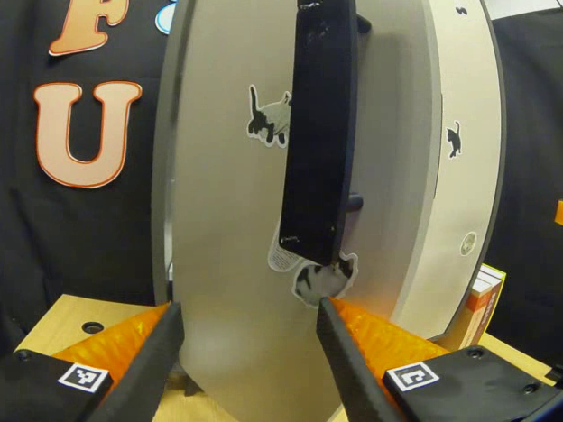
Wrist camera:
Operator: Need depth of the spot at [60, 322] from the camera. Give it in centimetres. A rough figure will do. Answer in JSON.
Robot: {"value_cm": 55}
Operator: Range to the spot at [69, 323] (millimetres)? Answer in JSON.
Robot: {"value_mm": 566}
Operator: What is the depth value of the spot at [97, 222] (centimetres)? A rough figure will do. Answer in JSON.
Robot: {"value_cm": 70}
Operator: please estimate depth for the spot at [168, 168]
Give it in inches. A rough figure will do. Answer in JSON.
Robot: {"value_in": 11}
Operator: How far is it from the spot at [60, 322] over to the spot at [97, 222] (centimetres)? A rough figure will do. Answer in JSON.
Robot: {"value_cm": 35}
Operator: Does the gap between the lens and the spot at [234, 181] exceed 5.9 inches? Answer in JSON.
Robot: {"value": true}
